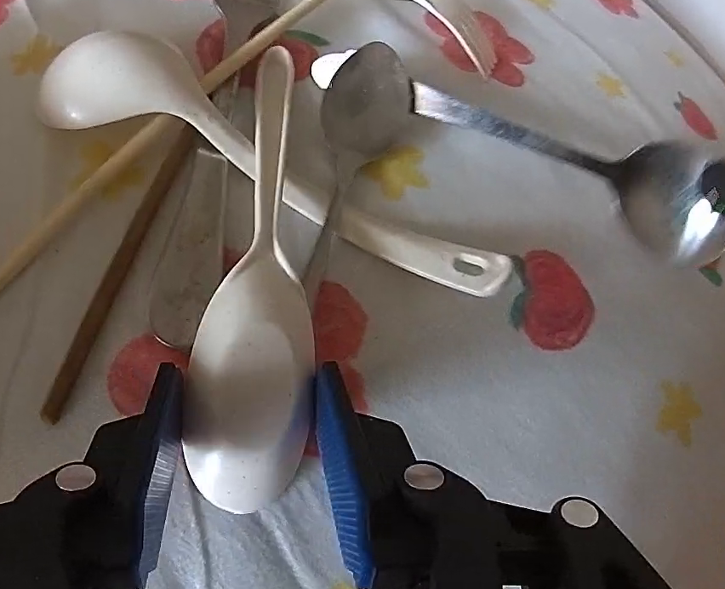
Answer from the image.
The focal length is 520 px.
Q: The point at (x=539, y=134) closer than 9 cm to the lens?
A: No.
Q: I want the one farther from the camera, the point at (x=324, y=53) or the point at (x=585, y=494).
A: I'd go with the point at (x=324, y=53).
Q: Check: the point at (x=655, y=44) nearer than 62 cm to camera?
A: Yes.
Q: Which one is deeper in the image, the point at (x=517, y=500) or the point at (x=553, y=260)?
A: The point at (x=553, y=260) is the farther one.
